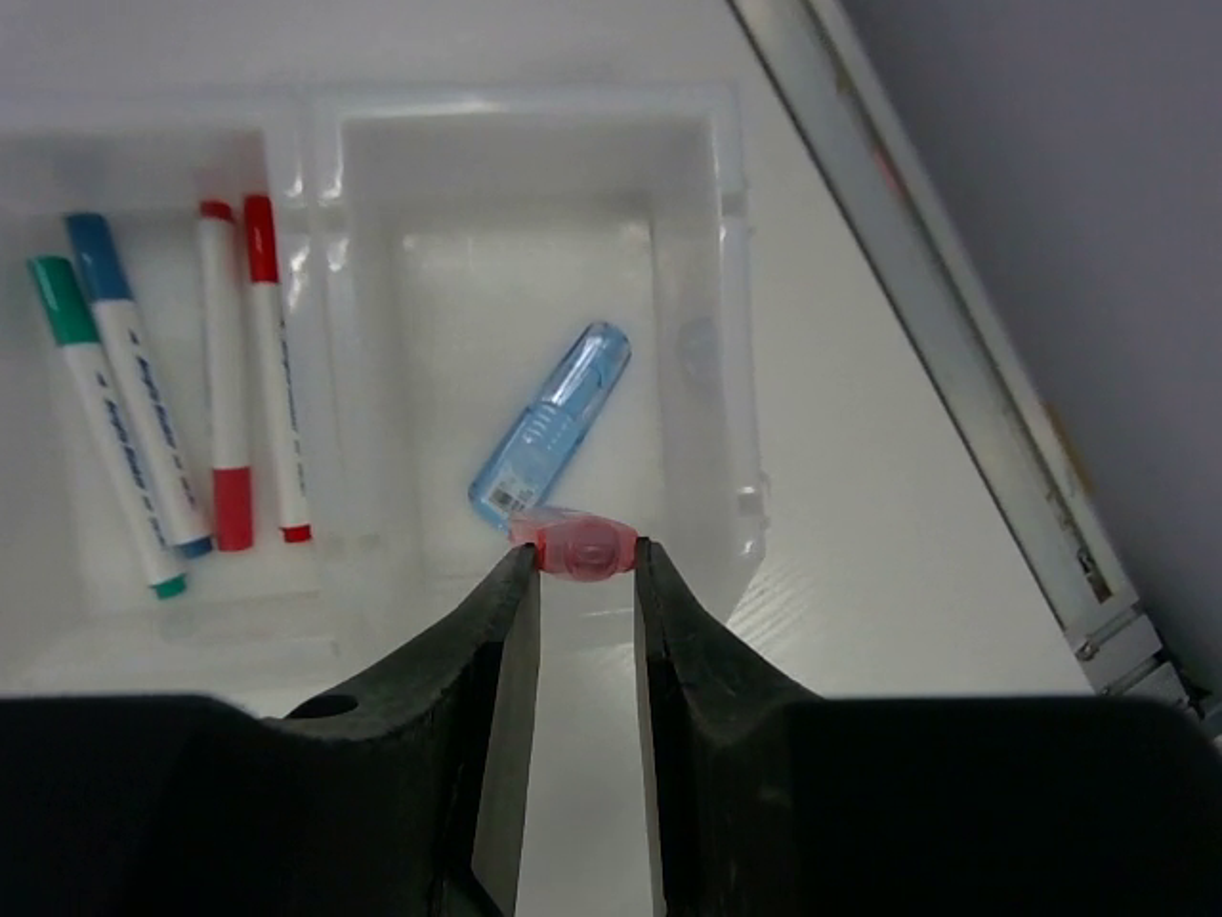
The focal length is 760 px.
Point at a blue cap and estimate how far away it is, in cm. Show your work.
Position in the image: (100, 268)
Edge pixels: (81, 212), (110, 299)
Apparent span = sqrt((110 - 81)^2 + (299 - 212)^2) = 92 px
True span ≈ 2.9 cm
Depth = focal length * true span / apparent span = 760 * 2.9 / 92 = 24.0 cm
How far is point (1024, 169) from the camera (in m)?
0.29
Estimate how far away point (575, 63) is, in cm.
28.2
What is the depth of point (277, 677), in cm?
24.3
